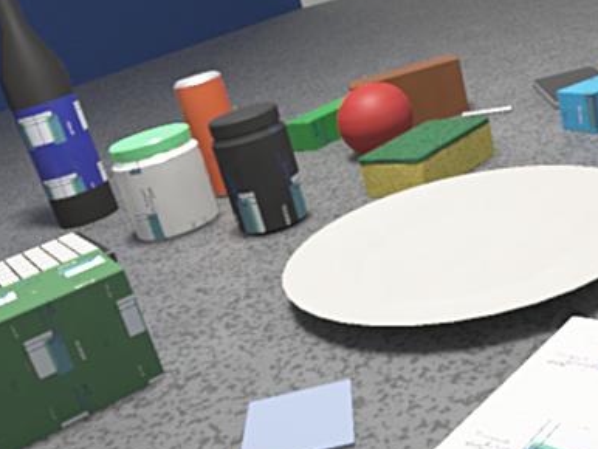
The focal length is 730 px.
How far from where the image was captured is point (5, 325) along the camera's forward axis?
15.93 inches

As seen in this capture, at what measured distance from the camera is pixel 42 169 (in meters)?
0.880

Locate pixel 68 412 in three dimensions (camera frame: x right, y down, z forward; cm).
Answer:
(-13.4, 11.0, 42.8)

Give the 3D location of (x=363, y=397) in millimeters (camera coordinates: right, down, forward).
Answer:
(33, 88, 369)

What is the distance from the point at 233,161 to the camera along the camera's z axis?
63.7 centimetres

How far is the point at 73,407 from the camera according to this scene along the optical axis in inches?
16.88

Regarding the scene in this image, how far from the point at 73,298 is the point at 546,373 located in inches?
10.31

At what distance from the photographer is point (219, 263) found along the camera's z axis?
24.60 inches

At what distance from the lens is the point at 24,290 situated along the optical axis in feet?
1.459

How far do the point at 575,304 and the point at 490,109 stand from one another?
495mm

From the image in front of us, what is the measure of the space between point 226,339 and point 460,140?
0.303m

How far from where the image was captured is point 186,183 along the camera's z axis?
0.719m

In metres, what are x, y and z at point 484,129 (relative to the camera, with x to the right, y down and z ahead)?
(0.172, -0.088, 0.678)

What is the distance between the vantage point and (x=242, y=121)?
625 millimetres

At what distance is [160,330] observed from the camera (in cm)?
52.5
